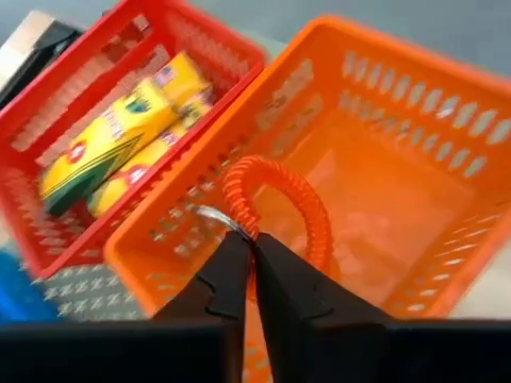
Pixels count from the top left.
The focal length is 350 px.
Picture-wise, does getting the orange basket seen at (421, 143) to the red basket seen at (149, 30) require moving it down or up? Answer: up
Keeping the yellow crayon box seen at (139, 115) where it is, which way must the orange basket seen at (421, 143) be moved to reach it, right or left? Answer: left
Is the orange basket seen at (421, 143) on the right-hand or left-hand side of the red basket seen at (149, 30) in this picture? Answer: right
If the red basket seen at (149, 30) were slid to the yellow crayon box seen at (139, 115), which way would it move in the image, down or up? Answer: down
